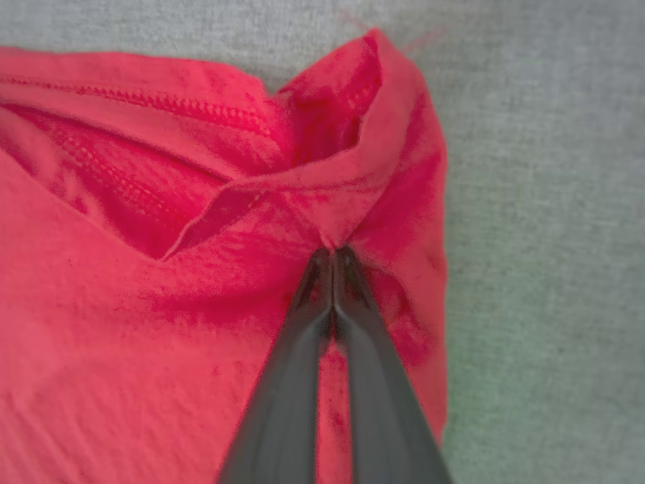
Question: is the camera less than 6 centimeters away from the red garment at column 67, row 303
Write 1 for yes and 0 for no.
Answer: 0

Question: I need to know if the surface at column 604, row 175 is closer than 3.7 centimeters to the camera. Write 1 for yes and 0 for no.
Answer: 0

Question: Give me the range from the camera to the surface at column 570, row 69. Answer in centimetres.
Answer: 7.7

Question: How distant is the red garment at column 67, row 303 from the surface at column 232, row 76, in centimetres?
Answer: 9.5

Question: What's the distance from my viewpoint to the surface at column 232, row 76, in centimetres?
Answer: 8.7

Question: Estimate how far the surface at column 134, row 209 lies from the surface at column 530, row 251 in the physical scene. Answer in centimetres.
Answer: 11.7

